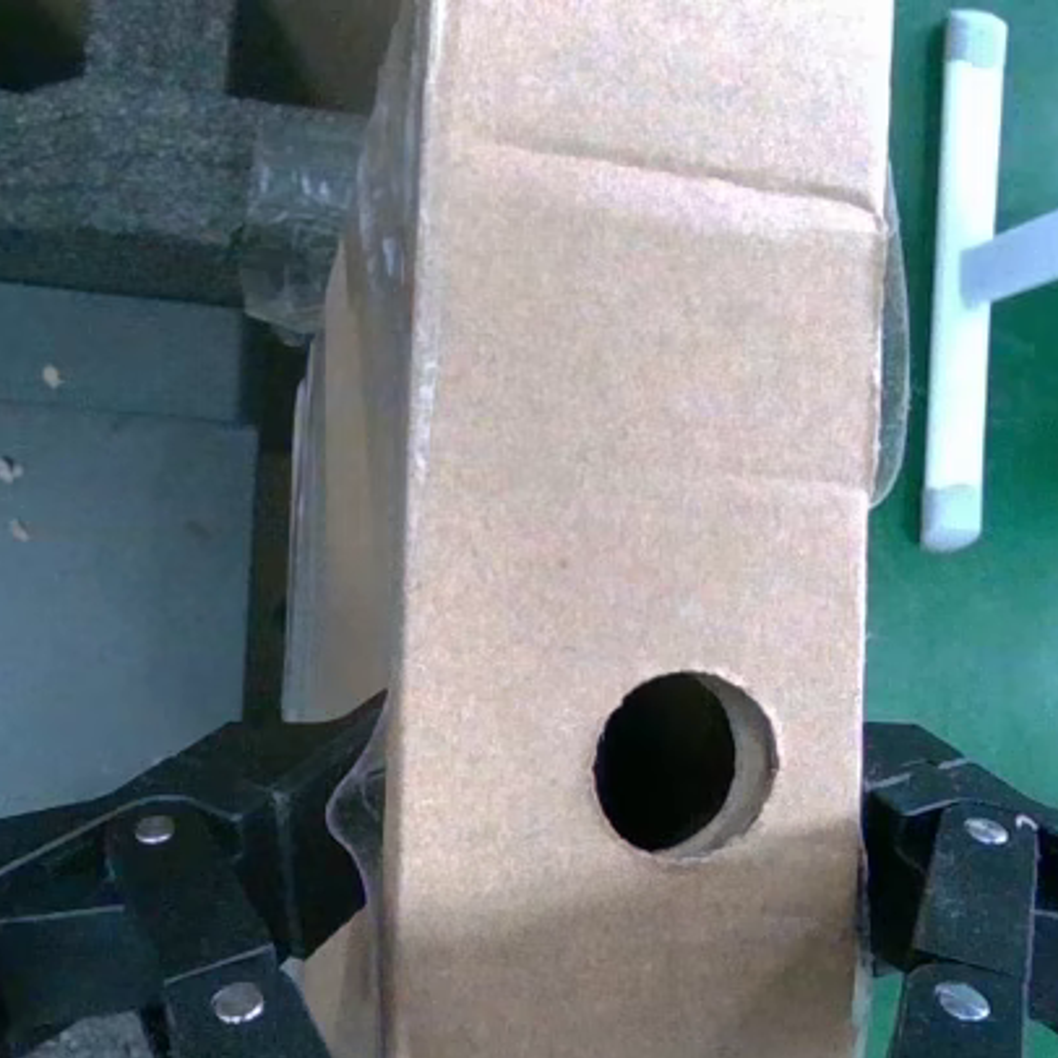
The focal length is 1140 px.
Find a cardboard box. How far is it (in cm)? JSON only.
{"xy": [616, 241], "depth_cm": 11.6}
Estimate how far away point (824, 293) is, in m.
0.122
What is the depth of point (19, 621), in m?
0.407
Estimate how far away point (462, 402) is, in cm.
11.2
